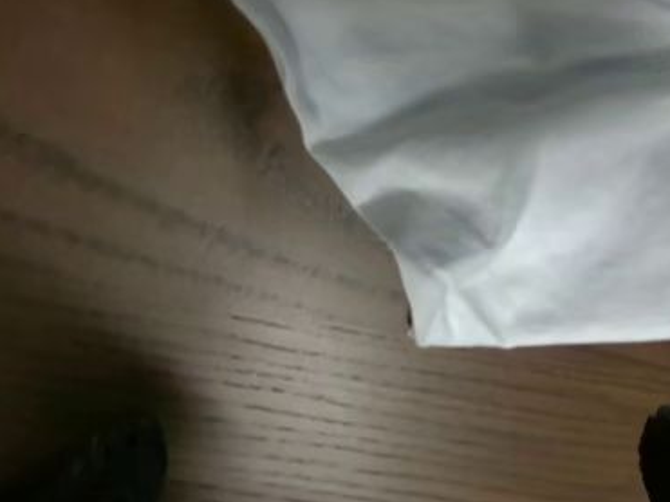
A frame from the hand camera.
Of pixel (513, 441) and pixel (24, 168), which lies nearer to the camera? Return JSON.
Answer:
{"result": "pixel (24, 168)"}
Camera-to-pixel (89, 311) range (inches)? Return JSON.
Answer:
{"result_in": 7.4}
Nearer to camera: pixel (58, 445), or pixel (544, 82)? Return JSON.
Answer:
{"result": "pixel (544, 82)"}
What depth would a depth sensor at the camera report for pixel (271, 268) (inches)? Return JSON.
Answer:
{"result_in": 7.2}
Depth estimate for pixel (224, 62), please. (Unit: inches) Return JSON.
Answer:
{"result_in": 6.4}
